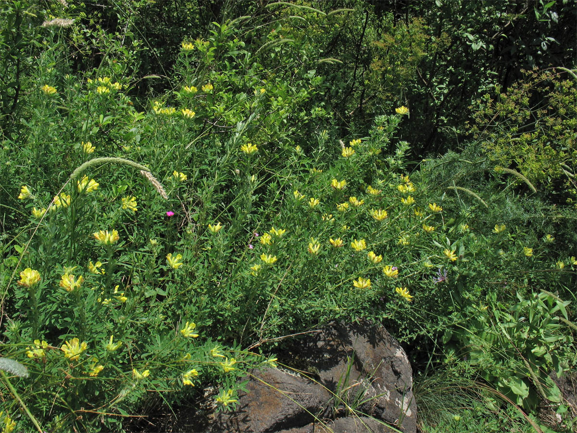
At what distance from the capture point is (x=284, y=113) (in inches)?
117

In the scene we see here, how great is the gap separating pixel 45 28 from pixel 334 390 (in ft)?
9.31

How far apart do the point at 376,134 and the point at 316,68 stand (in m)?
1.02

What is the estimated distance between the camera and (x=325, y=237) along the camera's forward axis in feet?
8.17

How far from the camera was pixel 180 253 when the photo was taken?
2152 millimetres

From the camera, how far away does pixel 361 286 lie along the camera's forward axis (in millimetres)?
2062

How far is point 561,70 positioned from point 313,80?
8.40 feet

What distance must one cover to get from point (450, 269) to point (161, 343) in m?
1.80

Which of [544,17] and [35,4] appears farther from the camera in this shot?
[544,17]

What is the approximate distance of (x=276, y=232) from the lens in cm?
210

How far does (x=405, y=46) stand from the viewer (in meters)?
3.68

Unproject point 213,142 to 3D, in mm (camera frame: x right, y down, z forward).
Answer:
(-473, -464, 2691)

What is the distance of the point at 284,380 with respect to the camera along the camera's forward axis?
220 centimetres

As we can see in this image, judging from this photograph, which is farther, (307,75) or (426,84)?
(426,84)

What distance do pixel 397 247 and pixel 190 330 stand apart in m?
1.43

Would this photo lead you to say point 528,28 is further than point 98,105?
Yes

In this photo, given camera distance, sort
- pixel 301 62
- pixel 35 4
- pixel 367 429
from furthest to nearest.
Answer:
pixel 301 62
pixel 35 4
pixel 367 429

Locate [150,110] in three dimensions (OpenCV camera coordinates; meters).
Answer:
(-0.96, -0.74, 2.99)

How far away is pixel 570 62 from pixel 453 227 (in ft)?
8.49

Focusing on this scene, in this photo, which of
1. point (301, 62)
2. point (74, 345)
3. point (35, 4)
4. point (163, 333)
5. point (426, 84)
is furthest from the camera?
point (426, 84)

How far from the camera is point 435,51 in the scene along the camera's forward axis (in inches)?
161

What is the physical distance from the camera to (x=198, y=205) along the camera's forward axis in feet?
9.27

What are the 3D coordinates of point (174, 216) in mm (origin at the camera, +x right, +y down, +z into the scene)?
(-642, 1, 2416)
